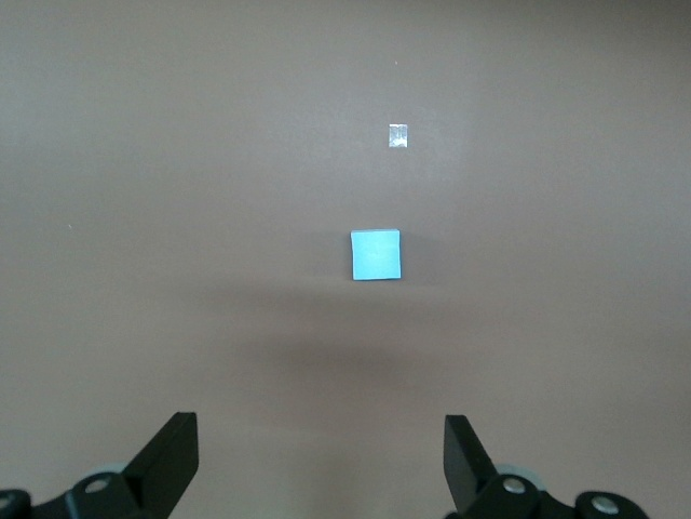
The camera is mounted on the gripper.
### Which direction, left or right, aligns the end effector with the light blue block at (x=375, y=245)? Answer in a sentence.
Relative to the end effector, the light blue block at (x=375, y=245) falls on the right.

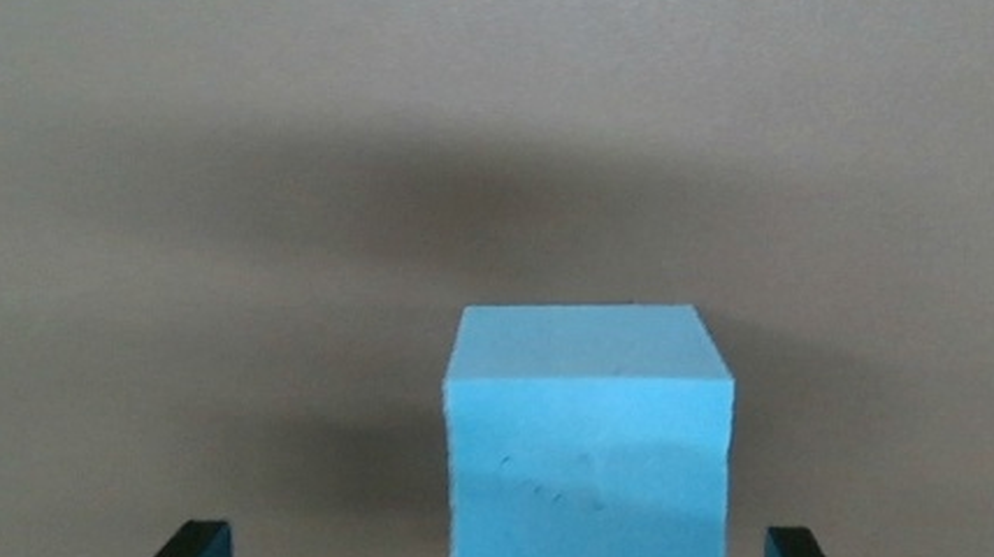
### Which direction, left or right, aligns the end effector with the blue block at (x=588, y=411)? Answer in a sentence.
Relative to the end effector, the blue block at (x=588, y=411) falls on the right.

